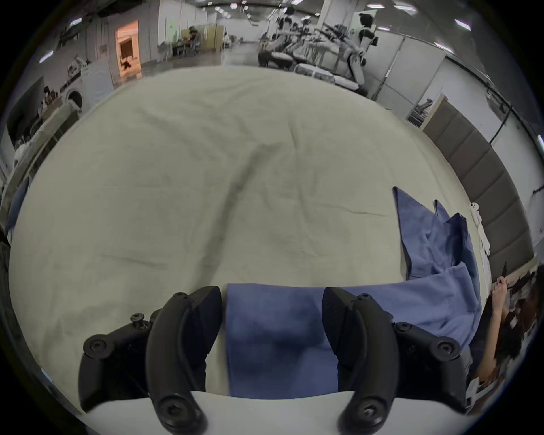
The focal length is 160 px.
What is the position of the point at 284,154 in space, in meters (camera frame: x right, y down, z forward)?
(0.016, -0.084, 0.201)

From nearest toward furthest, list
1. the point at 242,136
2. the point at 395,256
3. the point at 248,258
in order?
1. the point at 248,258
2. the point at 395,256
3. the point at 242,136

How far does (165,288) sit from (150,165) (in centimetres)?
15.0

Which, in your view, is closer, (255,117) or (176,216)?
(176,216)

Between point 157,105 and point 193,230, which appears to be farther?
point 157,105

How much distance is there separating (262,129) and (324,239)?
0.611 ft

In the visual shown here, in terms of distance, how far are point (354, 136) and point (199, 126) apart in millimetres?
298

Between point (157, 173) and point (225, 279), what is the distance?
0.15 m

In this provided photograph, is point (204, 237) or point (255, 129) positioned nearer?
point (204, 237)

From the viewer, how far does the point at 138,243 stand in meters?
0.11

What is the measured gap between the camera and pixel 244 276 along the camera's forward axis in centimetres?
12.1

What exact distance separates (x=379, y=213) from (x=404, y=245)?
57 millimetres

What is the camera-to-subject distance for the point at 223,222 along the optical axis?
0.14 metres

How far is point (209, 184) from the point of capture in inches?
6.19

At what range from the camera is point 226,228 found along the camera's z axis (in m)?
0.14

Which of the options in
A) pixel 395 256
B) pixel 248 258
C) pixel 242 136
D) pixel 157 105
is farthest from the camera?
pixel 157 105

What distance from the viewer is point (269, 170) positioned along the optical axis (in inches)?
7.13

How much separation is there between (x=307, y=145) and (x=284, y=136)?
0.124 ft

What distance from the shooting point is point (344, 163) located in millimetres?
219

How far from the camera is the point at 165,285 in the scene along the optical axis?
0.342 feet

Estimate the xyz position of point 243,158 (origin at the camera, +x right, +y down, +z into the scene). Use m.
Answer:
(-0.035, -0.072, 0.184)

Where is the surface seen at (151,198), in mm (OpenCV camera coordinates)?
(-126, -21, 137)

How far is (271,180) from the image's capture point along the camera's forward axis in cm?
17.3
